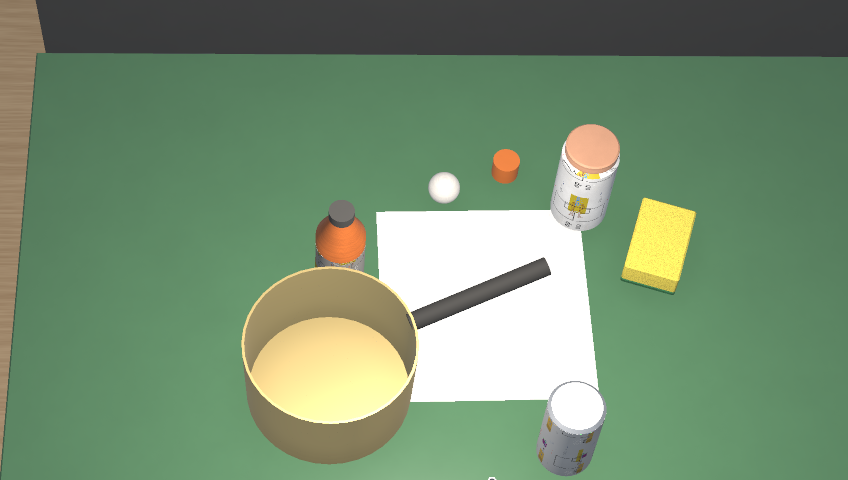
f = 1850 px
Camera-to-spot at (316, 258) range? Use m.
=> About 2.18 m
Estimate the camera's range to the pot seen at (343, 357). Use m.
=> About 2.20 m
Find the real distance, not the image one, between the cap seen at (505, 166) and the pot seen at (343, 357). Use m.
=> About 0.33 m
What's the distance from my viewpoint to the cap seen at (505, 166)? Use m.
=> About 2.32 m
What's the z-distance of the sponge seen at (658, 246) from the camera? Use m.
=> About 2.27 m
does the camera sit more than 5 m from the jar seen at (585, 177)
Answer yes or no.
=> No
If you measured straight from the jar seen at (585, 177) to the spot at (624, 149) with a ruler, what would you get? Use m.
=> About 0.19 m
